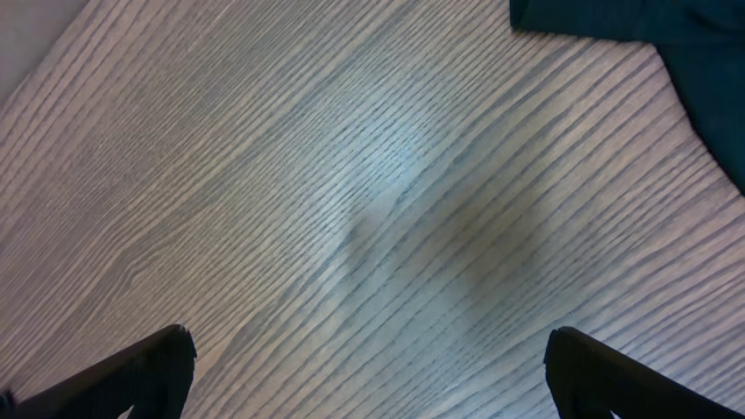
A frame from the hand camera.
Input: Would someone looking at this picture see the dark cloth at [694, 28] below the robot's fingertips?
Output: no
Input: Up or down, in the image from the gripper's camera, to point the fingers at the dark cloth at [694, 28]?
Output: up
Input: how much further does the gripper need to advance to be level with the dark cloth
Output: approx. 160 mm
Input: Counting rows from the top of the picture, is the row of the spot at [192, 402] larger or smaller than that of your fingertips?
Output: larger
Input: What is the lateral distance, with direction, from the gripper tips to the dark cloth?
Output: 179 mm to the right
